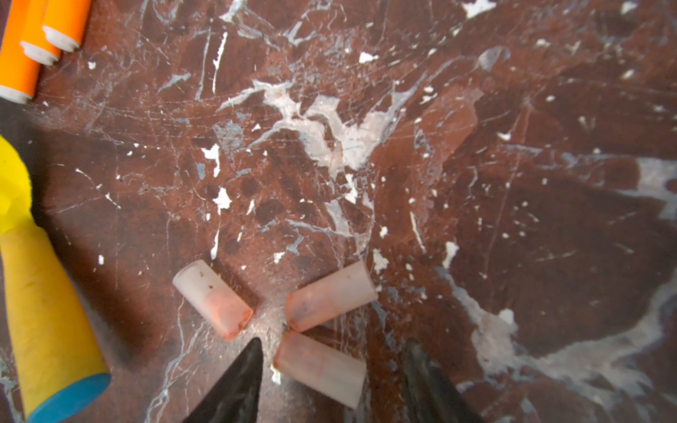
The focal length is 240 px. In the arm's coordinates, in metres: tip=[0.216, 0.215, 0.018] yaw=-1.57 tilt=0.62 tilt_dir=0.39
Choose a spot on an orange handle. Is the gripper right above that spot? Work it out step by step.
Orange handle: at (48, 311)
Going straight down, the gripper lands at: (331, 341)
Offset right in the picture ~ -0.130 m
Offset up in the picture ~ 0.010 m
Picture right, in the arm's axes = (cos(yaw), sin(yaw)) = (cos(-1.57), sin(-1.57)) = (0.001, -1.000)
Picture up, in the arm's axes = (-sin(yaw), cos(yaw)) = (1.000, 0.001)
Move = offset right * picture right + offset up * picture up = -0.130 * (0.001, -1.000) + 0.010 * (1.000, 0.001) = (0.010, 0.130) m
New position = tip + move = (0.216, 0.215) + (0.010, 0.130) = (0.226, 0.345) m
Distance to move = sqrt(0.010**2 + 0.130**2) = 0.130 m
Lined up (within 0.02 m)? 0.130 >= 0.02, so no
